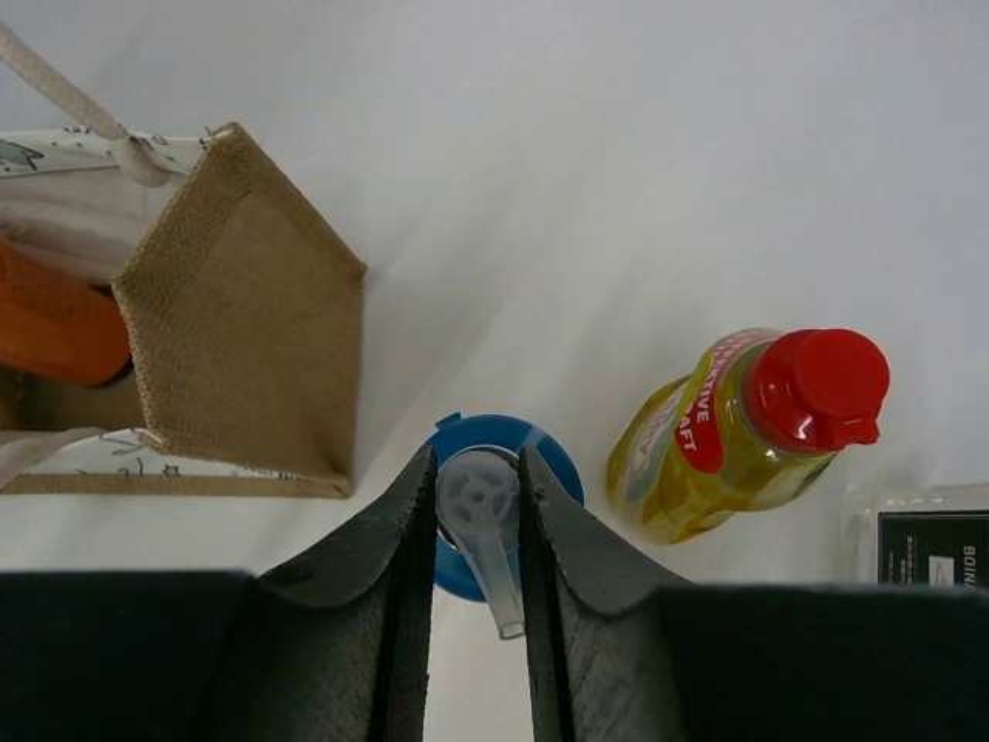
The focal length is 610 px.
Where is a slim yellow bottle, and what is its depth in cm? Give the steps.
Position in the image: (733, 439)
Edge pixels: (700, 363), (795, 497)
Size in the image = sqrt((795 - 700)^2 + (497 - 363)^2) = 164 px
Actual size: about 4.7 cm
Depth = focal length * actual size / size in the image = 610 * 4.7 / 164 = 17.5 cm
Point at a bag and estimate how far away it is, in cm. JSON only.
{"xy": [238, 289], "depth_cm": 25.7}
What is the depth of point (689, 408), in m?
0.180
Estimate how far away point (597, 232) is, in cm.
36.5
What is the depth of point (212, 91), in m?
0.414
